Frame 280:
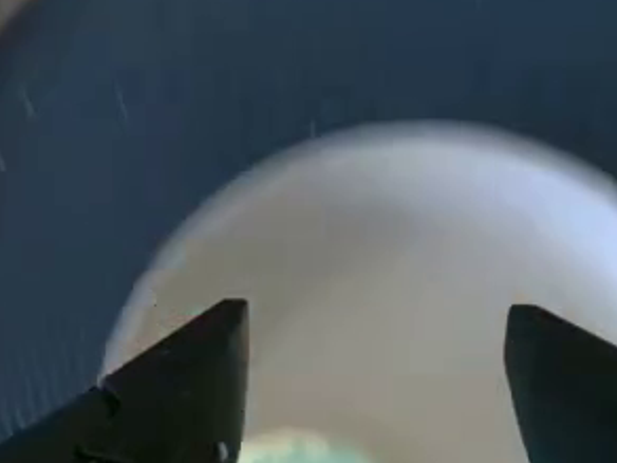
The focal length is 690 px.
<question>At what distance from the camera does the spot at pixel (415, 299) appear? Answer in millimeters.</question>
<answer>237 mm</answer>
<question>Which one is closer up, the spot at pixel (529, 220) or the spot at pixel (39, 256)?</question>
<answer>The spot at pixel (529, 220)</answer>
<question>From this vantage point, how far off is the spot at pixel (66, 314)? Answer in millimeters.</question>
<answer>258 mm</answer>
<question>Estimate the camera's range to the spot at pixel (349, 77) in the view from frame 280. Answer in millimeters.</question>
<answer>264 mm</answer>
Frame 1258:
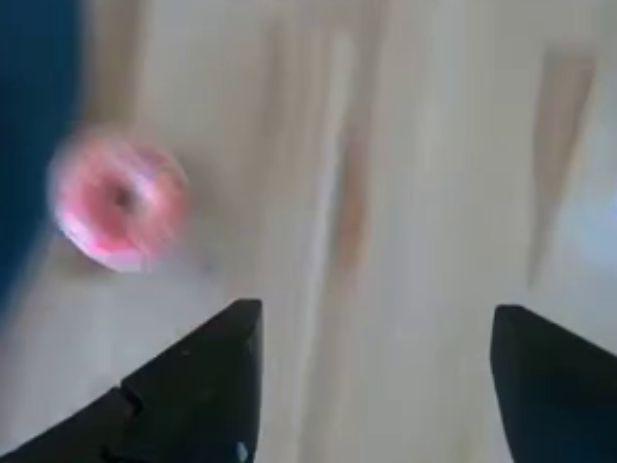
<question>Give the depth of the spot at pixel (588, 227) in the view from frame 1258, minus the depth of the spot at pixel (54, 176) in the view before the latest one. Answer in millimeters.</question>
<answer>72 mm</answer>
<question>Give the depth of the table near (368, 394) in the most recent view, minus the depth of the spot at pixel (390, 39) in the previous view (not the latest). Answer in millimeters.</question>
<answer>50 mm</answer>
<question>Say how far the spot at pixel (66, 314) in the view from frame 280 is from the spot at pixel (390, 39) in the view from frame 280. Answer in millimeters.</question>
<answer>161 mm</answer>
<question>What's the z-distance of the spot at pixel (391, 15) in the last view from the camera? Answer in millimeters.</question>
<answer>299 mm</answer>
